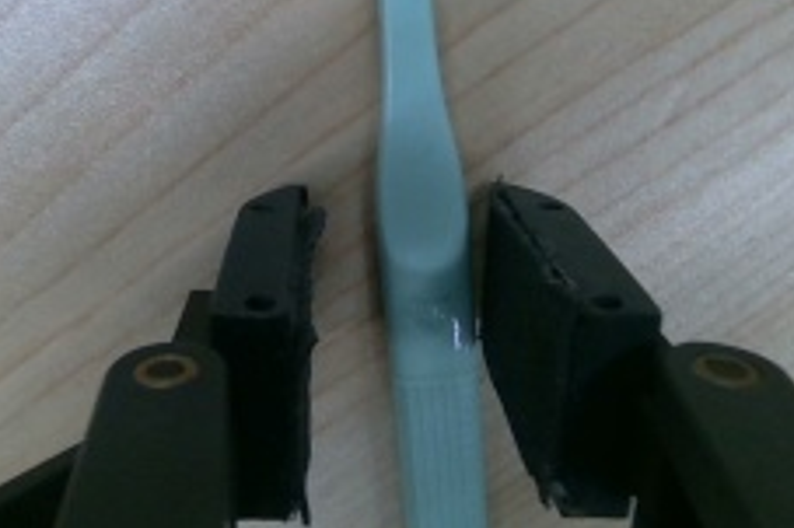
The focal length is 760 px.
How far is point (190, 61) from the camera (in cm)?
10.0
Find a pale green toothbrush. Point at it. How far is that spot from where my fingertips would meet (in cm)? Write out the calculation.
Where the fingertips would meet: pixel (386, 220), depth: about 11.2 cm
Pale green toothbrush: pixel (414, 208), depth: about 10.0 cm
Forward = object depth - fingertip depth = 10.0 - 11.2 = -1.2 cm
Right of the fingertips: about 0.3 cm
Down from the fingertips: about -0.2 cm
Distance = sqrt(forward^2 + right^2 + down^2) = sqrt((-1.2)^2 + 0.3^2 + (-0.2)^2) = 1.3 cm
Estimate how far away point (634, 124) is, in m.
0.105
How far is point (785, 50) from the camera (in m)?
0.102
